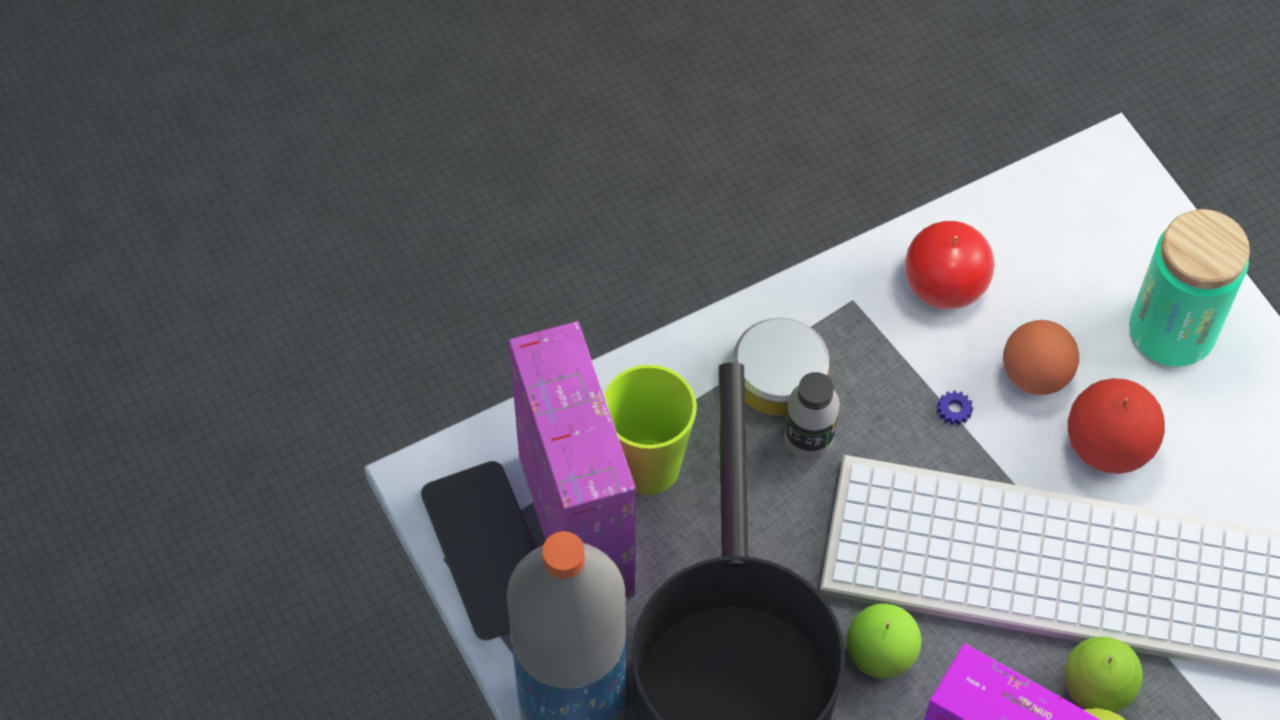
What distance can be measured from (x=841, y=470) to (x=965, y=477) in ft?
0.352

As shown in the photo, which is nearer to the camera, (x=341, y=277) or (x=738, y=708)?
(x=738, y=708)

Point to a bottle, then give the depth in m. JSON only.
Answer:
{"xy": [568, 632], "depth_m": 1.743}

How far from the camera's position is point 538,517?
205.8 cm

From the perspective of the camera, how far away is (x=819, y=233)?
3.191 metres

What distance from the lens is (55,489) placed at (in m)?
3.000

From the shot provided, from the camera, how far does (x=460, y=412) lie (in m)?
3.056

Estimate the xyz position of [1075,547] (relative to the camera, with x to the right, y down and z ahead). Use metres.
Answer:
(0.371, 0.160, 2.030)

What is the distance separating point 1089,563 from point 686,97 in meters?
1.418

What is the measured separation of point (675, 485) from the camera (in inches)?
81.73

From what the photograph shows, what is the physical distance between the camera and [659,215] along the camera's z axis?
320.4cm

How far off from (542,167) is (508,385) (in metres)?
0.339

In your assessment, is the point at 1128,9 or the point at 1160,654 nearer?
the point at 1160,654

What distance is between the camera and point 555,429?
6.126 feet

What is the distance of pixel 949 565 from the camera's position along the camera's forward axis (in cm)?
202.5

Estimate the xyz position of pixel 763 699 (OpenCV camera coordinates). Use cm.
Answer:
(10.2, 28.1, 197.6)

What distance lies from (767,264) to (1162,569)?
1217mm

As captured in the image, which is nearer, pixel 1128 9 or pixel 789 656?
pixel 789 656

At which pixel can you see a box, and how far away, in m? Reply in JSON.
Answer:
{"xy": [572, 446], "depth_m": 1.860}
